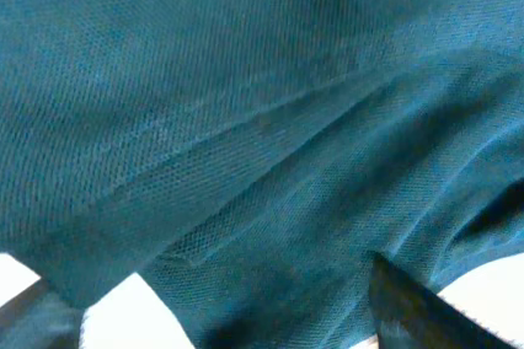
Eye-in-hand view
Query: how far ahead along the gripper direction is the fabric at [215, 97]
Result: 0.7 cm.
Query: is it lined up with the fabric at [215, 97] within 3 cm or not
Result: No.
